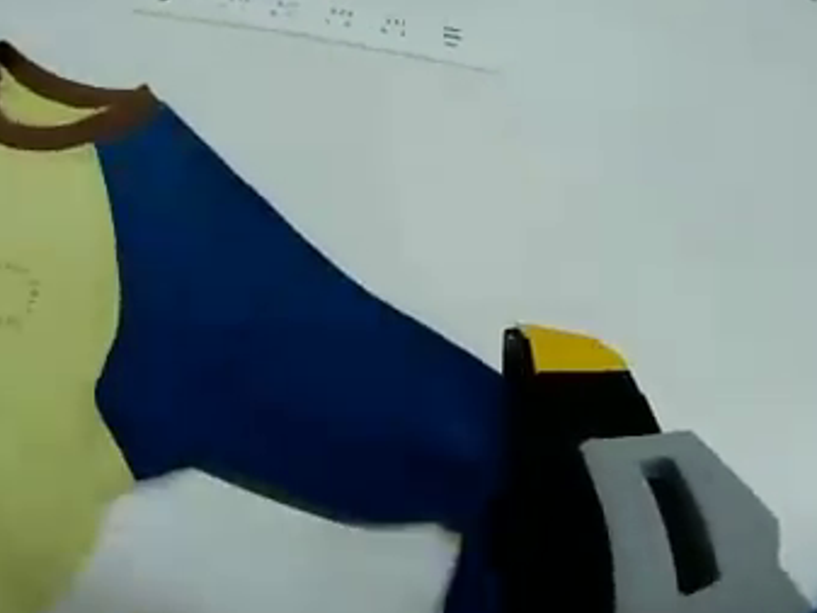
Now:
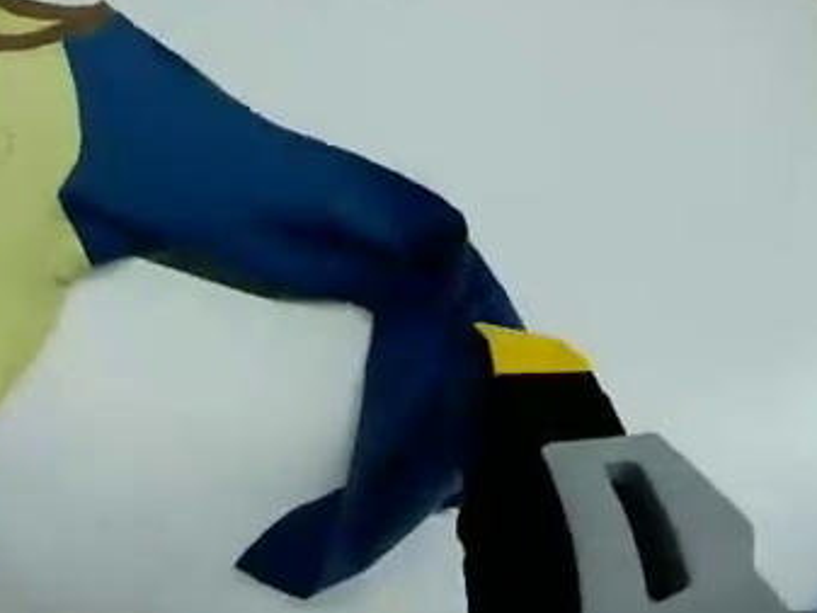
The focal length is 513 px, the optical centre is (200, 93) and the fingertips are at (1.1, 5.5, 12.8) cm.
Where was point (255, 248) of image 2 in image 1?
[327, 455]
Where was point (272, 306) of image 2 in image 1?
[347, 531]
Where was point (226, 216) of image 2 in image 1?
[295, 411]
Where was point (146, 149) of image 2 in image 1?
[200, 306]
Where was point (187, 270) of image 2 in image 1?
[250, 488]
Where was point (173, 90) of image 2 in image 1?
[230, 224]
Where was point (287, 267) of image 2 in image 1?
[363, 483]
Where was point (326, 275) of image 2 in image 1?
[406, 495]
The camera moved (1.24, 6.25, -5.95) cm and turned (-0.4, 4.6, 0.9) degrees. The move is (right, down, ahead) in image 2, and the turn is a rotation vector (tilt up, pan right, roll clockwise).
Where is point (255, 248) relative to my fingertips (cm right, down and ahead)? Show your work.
Same point in image 1: (327, 455)
Lens distortion: too large to triangulate
Estimated depth: about 19.9 cm
Right of the camera: about 2.2 cm
Down from the camera: about 6.2 cm
Offset = (right, down, depth) - fingertips = (2.2, 6.2, 19.9) - (1.1, 5.5, 12.8) = (1.1, 0.7, 7.1) cm
Between the fingers? no
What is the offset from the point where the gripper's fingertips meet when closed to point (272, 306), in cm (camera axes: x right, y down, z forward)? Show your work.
Same point in image 1: (347, 531)
Lens distortion: too large to triangulate
Estimated depth: about 18.9 cm
Right of the camera: about 2.9 cm
Down from the camera: about 8.4 cm
Offset = (right, down, depth) - fingertips = (2.9, 8.4, 18.9) - (1.1, 5.5, 12.8) = (1.8, 2.9, 6.1) cm
Between the fingers? no
